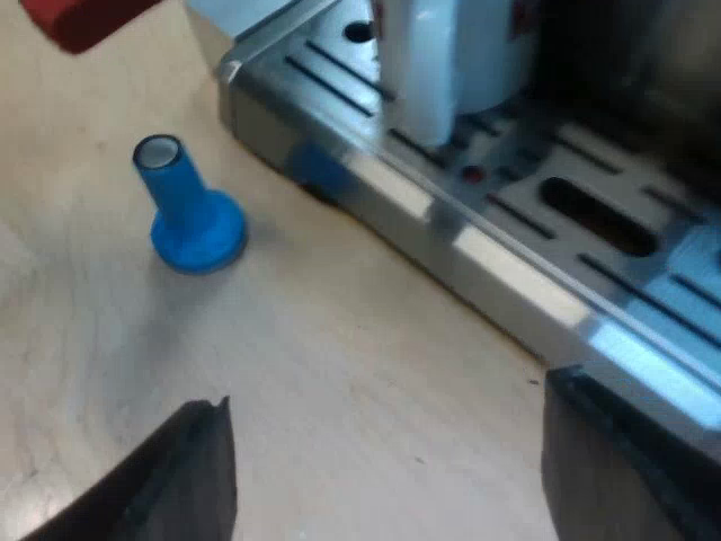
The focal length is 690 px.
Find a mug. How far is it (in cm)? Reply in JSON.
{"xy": [445, 56], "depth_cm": 26.0}
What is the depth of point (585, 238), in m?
0.292
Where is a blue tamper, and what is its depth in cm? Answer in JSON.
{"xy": [186, 209], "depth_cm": 34.2}
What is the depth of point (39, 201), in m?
0.408
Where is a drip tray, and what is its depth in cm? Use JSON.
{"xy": [507, 282], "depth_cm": 29.1}
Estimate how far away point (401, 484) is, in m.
0.300
